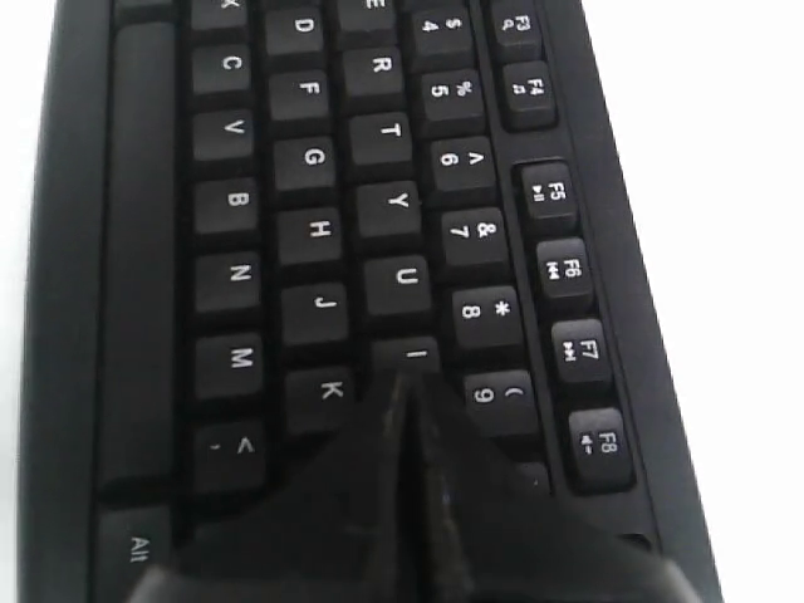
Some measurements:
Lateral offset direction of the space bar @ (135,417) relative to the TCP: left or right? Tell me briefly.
Pretty sure it's left.

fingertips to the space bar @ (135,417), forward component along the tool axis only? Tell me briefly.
The space bar @ (135,417) is 1.2 cm ahead.

